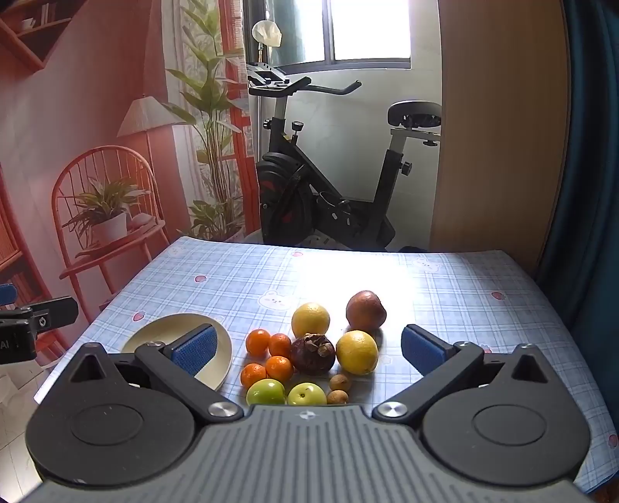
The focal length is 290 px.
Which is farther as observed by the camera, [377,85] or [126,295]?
[377,85]

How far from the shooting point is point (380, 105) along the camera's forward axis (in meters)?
1.199

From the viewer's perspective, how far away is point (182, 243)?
750mm

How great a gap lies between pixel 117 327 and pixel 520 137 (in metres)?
0.931

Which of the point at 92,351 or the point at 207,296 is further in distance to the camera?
the point at 207,296

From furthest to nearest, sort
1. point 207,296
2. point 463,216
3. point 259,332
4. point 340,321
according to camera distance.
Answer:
1. point 463,216
2. point 207,296
3. point 340,321
4. point 259,332

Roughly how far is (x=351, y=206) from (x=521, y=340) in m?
0.924

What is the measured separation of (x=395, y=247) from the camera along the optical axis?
57.52 inches

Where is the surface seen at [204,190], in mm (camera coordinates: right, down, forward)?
(-431, -269, 1130)

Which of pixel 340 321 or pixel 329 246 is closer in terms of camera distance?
pixel 340 321

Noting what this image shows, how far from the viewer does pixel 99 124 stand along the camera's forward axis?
0.685 meters

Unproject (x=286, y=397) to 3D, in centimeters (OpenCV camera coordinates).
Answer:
(-2.8, 18.4, 34.4)

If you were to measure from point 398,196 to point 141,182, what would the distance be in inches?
45.31

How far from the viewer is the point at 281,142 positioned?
128.6 cm

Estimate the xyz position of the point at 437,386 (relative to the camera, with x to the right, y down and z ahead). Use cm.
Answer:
(3.3, 3.4, 6.3)

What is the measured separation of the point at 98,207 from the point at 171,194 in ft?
1.003

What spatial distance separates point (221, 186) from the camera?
3.911ft

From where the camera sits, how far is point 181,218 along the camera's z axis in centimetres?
108.0

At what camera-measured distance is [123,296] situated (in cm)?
54.5

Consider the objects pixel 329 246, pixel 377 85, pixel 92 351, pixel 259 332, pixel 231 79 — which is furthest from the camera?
pixel 329 246

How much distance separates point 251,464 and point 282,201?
140.4 centimetres

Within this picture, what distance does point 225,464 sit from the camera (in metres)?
0.041

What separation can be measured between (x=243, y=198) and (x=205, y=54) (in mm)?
686
